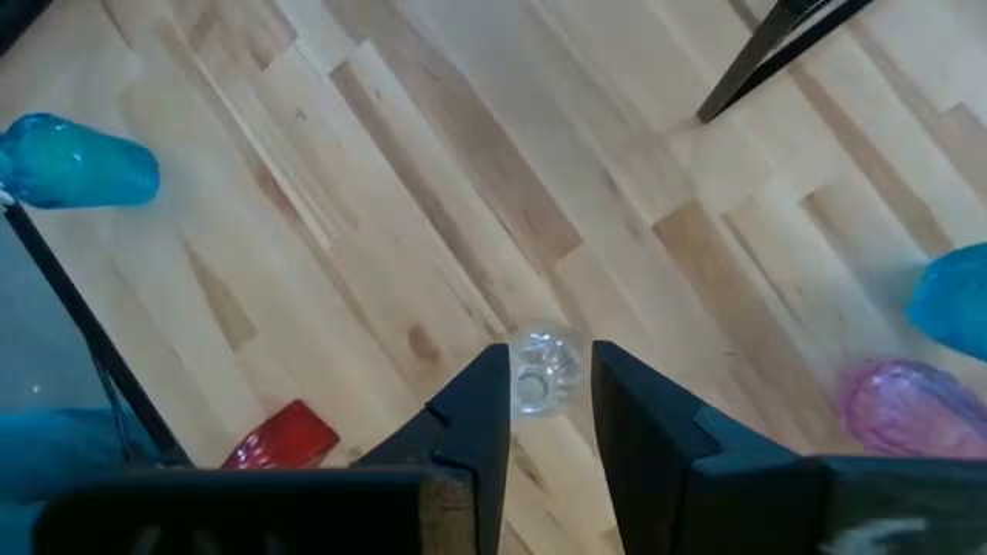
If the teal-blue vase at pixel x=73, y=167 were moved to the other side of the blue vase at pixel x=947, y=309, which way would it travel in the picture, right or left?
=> right
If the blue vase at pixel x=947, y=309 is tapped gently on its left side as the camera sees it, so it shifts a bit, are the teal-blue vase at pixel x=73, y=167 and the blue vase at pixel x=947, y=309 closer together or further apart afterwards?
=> further apart
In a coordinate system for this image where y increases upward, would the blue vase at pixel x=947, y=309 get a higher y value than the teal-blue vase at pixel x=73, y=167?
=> no
